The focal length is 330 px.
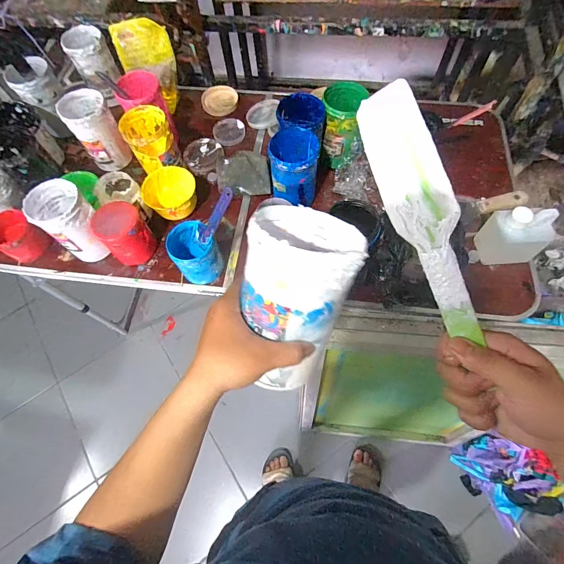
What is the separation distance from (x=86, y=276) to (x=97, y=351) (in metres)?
0.814

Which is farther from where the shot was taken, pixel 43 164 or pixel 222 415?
pixel 222 415

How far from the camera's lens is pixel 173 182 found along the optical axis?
29.80 inches

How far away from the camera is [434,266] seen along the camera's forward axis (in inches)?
10.24

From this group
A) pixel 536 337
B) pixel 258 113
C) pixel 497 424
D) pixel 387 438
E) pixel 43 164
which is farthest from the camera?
pixel 387 438

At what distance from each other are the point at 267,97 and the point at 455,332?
85.5 centimetres

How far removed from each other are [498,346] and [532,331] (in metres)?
0.440

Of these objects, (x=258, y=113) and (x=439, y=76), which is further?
(x=439, y=76)

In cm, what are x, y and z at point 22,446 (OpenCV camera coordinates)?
(-107.1, 67.7, 136.4)

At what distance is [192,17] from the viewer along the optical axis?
0.883 m

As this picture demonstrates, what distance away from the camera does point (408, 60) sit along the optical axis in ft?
5.317

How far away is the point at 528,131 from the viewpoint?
1305 mm

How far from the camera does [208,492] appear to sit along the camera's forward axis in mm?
1195

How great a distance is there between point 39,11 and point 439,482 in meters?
2.027

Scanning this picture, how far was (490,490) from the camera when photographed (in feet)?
3.501

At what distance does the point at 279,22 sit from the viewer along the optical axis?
92.0cm

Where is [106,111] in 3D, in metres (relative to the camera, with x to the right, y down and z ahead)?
(-0.378, -0.366, 0.711)

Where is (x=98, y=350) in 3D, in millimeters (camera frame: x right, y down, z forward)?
(-769, 289, 1385)

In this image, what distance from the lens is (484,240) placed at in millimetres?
647

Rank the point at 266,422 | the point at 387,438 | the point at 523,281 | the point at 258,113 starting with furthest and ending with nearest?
1. the point at 266,422
2. the point at 387,438
3. the point at 258,113
4. the point at 523,281

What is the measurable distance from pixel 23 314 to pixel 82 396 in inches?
20.17

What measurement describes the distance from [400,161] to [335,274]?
104 mm

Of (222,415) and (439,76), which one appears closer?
(222,415)
